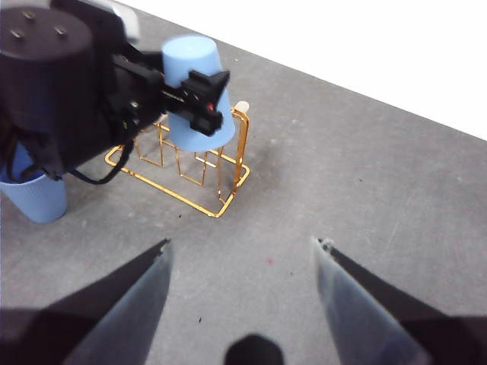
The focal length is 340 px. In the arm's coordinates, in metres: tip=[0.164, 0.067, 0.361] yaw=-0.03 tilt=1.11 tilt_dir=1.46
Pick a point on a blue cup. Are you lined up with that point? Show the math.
Blue cup: pixel (186, 53)
Where the gripper would land if it went straight down: below the image
Offset right in the image ~ -0.049 m
Offset up in the image ~ 0.211 m
Image right, in the arm's axes = (cos(yaw), sin(yaw)) = (cos(-0.03), sin(-0.03)) = (1.000, -0.030)
Image up, in the arm's axes = (-sin(yaw), cos(yaw)) = (0.030, 1.000)
Move = offset right * image right + offset up * image up = -0.049 * (1.000, -0.030) + 0.211 * (0.030, 1.000) = (-0.043, 0.212) m
Goal = tip + move = (0.164, 0.067) + (-0.043, 0.212) = (0.121, 0.279) m
Distance to move = sqrt((-0.043)**2 + 0.212**2) = 0.216 m
Lined up (within 0.02 m)? 0.216 >= 0.02, so no
